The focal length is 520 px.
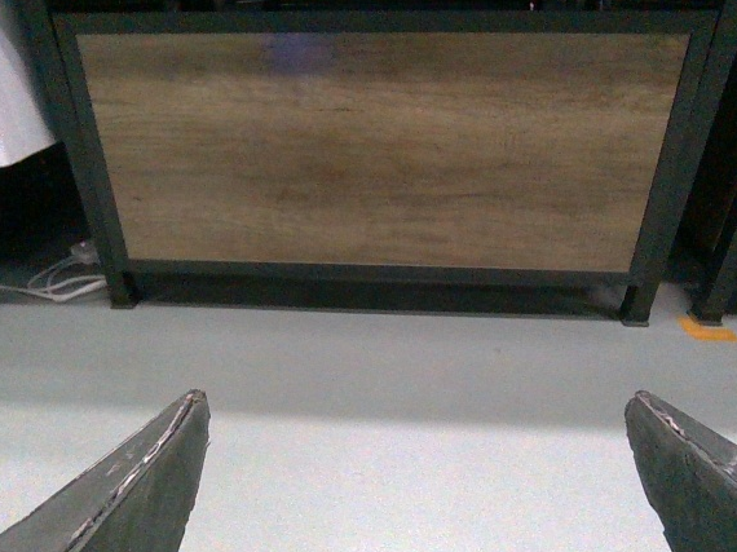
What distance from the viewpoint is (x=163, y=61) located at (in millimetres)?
836

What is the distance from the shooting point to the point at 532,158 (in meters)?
0.867

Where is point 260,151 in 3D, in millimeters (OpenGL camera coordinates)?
(-186, 214, -896)

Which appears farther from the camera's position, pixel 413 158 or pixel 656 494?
pixel 413 158

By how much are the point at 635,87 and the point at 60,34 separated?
91.4 cm

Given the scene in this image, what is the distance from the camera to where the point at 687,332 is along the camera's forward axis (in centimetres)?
100.2

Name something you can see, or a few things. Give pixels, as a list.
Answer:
- pale grey floor (384, 406)

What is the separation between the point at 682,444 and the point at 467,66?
2.662 ft

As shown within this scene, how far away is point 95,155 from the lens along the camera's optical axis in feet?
3.041

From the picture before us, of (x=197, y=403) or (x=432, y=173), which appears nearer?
(x=197, y=403)

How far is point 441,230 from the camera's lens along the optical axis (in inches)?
37.20

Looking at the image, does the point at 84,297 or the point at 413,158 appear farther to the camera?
the point at 84,297

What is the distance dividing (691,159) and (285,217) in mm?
707

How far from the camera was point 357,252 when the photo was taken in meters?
0.982

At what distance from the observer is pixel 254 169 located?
91.4 cm

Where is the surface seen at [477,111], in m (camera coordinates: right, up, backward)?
(0.176, 0.265, -0.837)

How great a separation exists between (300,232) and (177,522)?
2.941ft

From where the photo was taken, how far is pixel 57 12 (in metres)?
0.819
